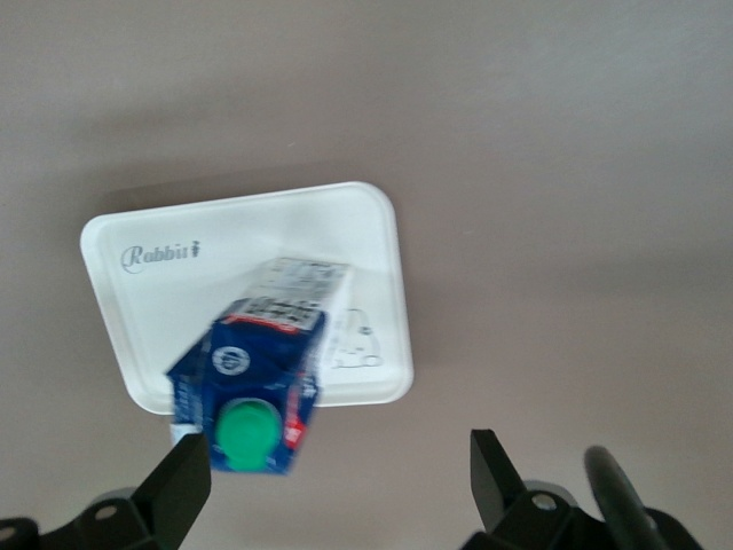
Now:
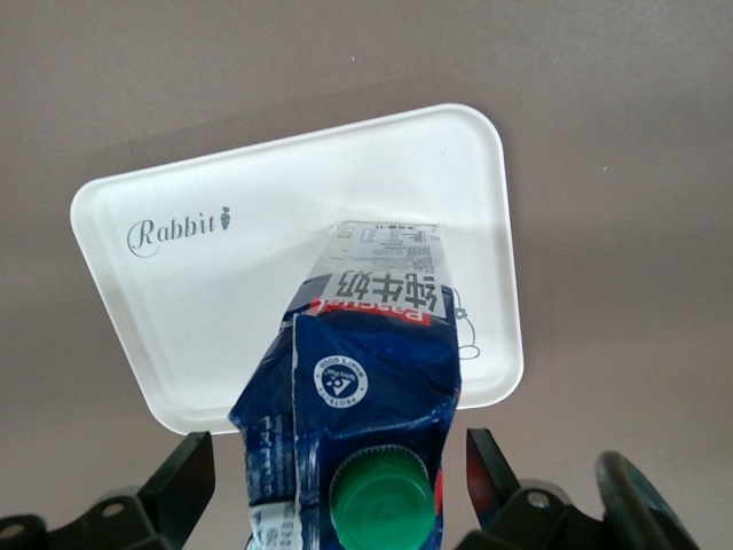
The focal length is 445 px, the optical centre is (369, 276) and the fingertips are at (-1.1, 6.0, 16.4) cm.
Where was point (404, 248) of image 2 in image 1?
[314, 281]
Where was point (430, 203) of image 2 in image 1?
[343, 249]
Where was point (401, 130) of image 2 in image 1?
[322, 196]
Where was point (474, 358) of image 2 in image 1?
[378, 365]
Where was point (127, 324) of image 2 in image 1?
[117, 323]
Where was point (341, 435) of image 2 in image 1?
[227, 389]
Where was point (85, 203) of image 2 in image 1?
[92, 231]
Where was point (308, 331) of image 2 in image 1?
[219, 332]
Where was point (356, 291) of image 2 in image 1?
[261, 310]
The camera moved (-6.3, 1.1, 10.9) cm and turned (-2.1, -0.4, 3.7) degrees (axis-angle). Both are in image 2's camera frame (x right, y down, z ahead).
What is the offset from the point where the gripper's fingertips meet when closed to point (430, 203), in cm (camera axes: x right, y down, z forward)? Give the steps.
In image 1: (343, 249)
Lens distortion: small
With the camera's turn undone = (343, 249) rotated by (2.1, 0.4, -3.7) degrees = (344, 234)
Disparity in x = 344 − 430 = -86 px
Pixels from centre = 344 − 369 = -25 px
Depth = (focal length × move right − pixels from centre × move ahead) / disparity = (445 × (-6.3) − (-25) × 10.9) / (-86) = (-2803.5 − (-272.5)) / (-86) = -2531 / (-86) = 29.4 cm
Right of the camera = (x − centre x) × depth / focal length = (430 − 369) × 29.4 / 445 = 4.0 cm
Down from the camera = (y − centre y) × depth / focal length = (203 − 276) × 29.4 / 445 = -4.8 cm
Offset = (right, down, depth) − fingertips = (4.0, -4.8, 29.4) − (-1.1, 6.0, 16.4) = (5.1, -10.8, 13.0) cm
Would closing now pinch that exact spot? no
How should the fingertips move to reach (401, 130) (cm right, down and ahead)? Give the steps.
In image 1: (322, 196)
Lens distortion: small
With the camera's turn undone = (322, 196) rotated by (2.1, 0.4, -3.7) degrees = (319, 182)
Disparity in x = 319 − 401 = -82 px
Pixels from centre = 319 − 369 = -50 px
Depth = (focal length × move right − pixels from centre × move ahead) / disparity = (445 × (-6.3) − (-50) × 10.9) / (-82) = (-2803.5 − (-545)) / (-82) = -2258.5 / (-82) = 27.5 cm
Right of the camera = (x − centre x) × depth / focal length = (401 − 369) × 27.5 / 445 = 2.0 cm
Down from the camera = (y − centre y) × depth / focal length = (130 − 276) × 27.5 / 445 = -9.0 cm
Offset = (right, down, depth) − fingertips = (2.0, -9.0, 27.5) − (-1.1, 6.0, 16.4) = (3.1, -15.0, 11.1) cm
Would closing now pinch that exact spot? no
